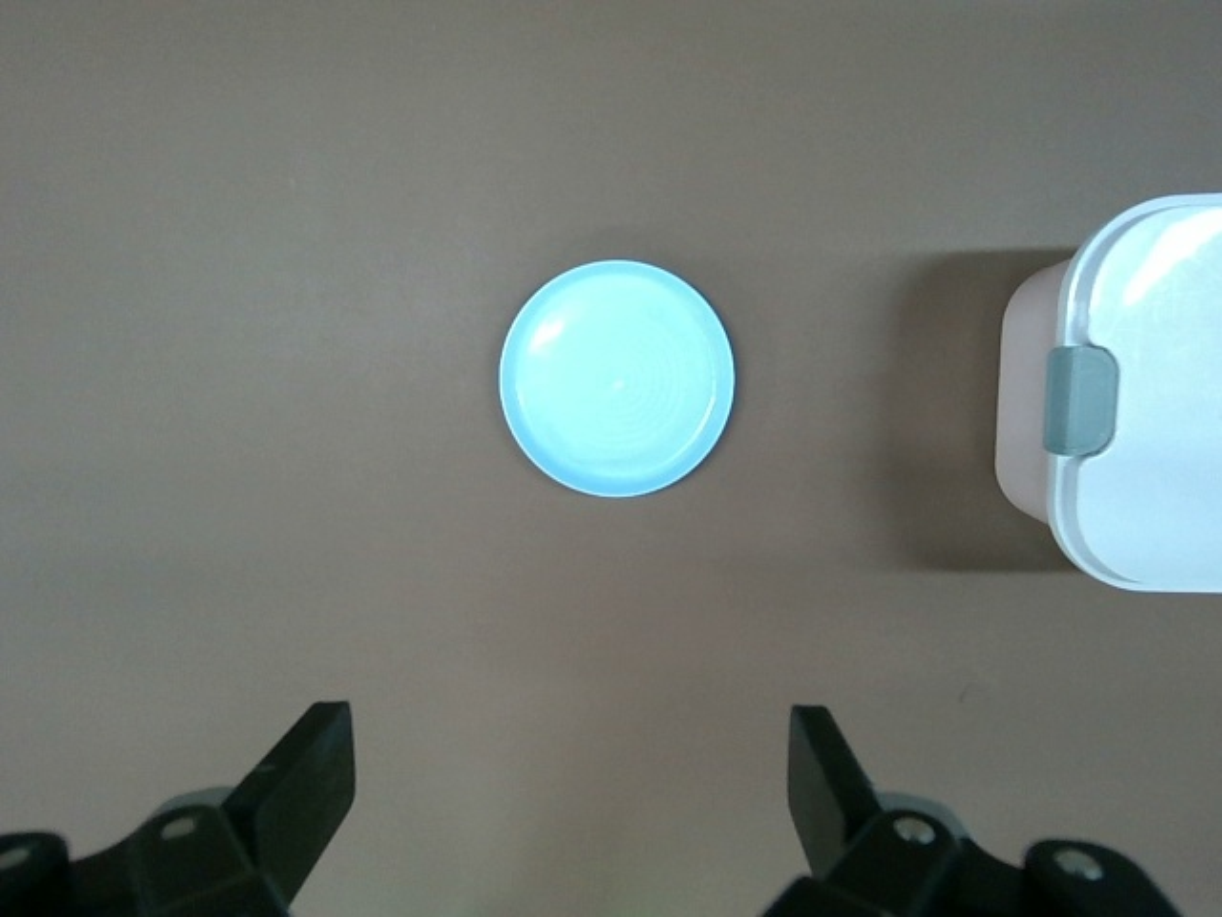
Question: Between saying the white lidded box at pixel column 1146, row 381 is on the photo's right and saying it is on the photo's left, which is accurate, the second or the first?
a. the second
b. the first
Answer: b

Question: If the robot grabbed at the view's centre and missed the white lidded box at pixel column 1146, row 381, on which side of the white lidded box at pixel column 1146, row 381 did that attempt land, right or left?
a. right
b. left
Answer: b

